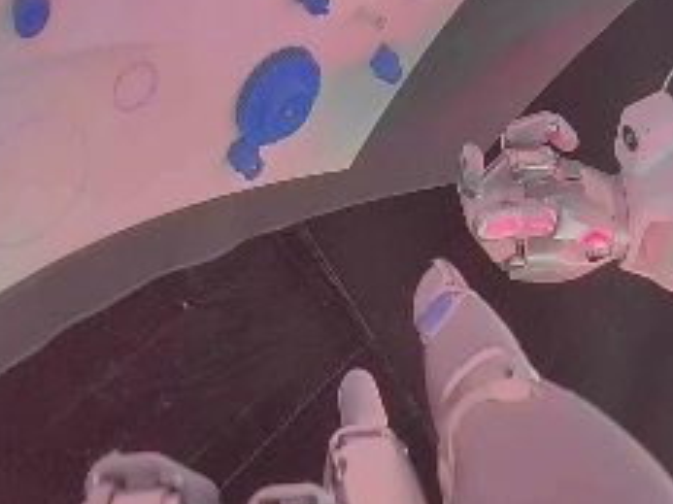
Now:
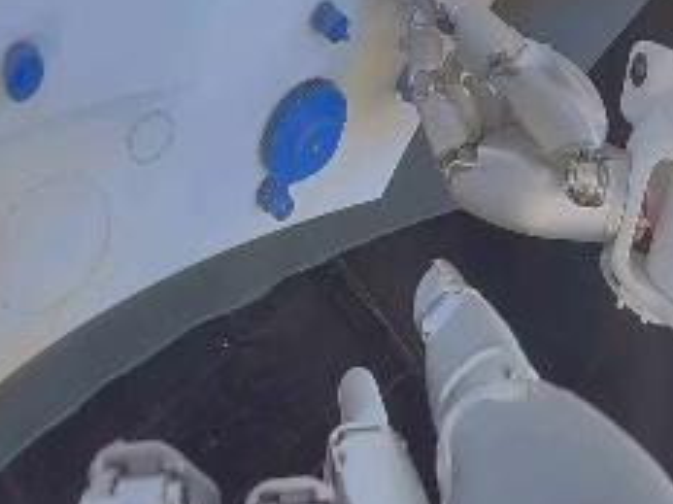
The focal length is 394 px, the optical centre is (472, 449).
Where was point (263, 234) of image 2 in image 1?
[231, 192]
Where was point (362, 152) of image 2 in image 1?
[333, 122]
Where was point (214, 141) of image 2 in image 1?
[192, 97]
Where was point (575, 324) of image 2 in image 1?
[533, 313]
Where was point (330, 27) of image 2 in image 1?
[311, 1]
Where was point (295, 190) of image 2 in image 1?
[265, 152]
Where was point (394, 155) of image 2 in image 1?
[364, 128]
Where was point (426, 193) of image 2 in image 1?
[395, 170]
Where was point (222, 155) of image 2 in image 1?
[199, 112]
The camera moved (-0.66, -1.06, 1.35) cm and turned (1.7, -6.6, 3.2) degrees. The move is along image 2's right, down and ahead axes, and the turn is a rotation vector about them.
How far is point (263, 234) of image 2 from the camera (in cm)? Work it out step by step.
Match in image 1: (231, 192)
Lens distortion: too large to triangulate
Depth ≈ 25.5 cm
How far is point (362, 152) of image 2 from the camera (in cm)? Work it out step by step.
Match in image 1: (333, 122)
Lens distortion: too large to triangulate
Depth ≈ 28.5 cm
